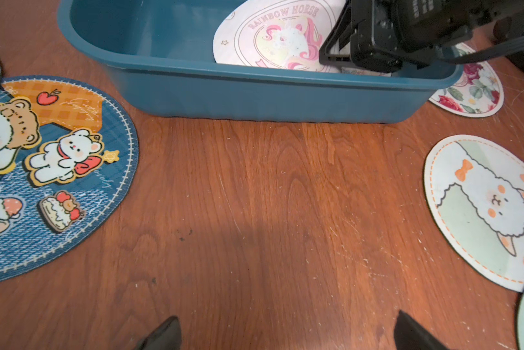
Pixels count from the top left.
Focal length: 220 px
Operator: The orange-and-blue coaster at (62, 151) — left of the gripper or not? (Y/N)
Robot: Y
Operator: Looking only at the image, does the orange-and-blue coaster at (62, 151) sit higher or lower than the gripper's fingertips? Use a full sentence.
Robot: In the image, the orange-and-blue coaster at (62, 151) appears higher than the gripper's fingertips.
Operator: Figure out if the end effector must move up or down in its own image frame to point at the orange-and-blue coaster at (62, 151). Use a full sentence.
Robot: Going by the hand-eye camera, the hand must shift toward the orange-and-blue coaster at (62, 151) up.
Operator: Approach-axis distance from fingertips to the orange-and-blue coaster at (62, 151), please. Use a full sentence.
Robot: The remaining forward travel before the fingers are even with the orange-and-blue coaster at (62, 151) is 122 mm.
